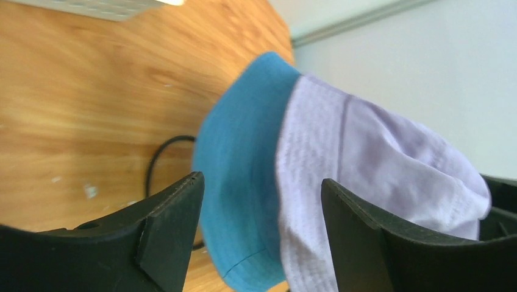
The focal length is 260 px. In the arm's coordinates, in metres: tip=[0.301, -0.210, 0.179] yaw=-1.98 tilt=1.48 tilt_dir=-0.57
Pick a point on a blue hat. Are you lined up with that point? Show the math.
Blue hat: at (238, 137)
Where the gripper would land if lowered vertically: (88, 214)
Offset right in the picture ≈ 0.043 m
Offset up in the picture ≈ 0.067 m
Picture right, in the arm's axes = (cos(yaw), sin(yaw)) = (cos(-1.98), sin(-1.98)) = (-0.398, -0.917)
Picture up, in the arm's axes = (-sin(yaw), cos(yaw)) = (0.917, -0.398)
Move = offset right × picture right + offset up × picture up = 0.043 × (-0.398, -0.917) + 0.067 × (0.917, -0.398) = (0.044, -0.066) m
New position = tip + move = (0.301, -0.210) + (0.044, -0.066) = (0.345, -0.276) m
Distance to move = √(0.044² + (-0.066)²) = 0.079 m
Lined up (within 0.02 m)? 0.079 ≥ 0.02, so no
